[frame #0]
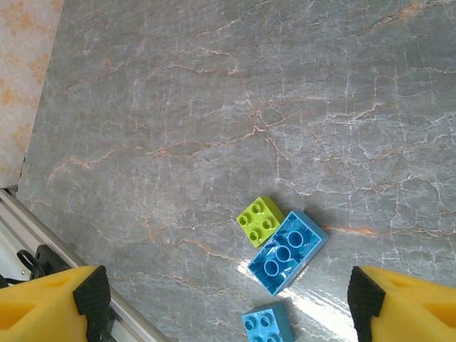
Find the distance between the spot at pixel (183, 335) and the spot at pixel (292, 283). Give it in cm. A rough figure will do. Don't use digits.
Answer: fourteen centimetres
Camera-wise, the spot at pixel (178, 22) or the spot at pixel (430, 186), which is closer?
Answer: the spot at pixel (430, 186)
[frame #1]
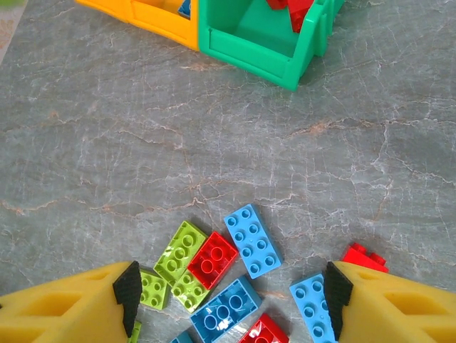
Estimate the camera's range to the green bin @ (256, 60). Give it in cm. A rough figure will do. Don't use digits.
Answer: twenty-seven centimetres
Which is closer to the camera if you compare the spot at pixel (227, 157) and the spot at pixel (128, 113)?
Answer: the spot at pixel (227, 157)
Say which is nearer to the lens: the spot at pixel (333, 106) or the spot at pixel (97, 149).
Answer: the spot at pixel (333, 106)
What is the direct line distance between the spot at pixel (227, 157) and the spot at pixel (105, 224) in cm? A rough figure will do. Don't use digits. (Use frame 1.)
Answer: eighteen centimetres
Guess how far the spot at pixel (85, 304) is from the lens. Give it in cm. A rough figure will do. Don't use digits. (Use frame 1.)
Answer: six centimetres
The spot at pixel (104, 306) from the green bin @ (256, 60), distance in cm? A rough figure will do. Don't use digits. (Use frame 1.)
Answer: twenty-five centimetres
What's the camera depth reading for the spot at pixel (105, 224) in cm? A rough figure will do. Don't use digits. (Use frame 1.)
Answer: thirty-five centimetres
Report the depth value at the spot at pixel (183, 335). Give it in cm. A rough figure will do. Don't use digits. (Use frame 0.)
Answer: thirty-four centimetres
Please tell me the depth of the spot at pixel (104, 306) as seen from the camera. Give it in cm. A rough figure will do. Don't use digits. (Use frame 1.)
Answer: seven centimetres
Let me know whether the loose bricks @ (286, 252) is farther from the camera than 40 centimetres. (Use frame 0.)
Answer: no
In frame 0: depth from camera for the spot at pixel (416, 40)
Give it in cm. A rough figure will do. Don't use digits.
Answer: twenty-three centimetres
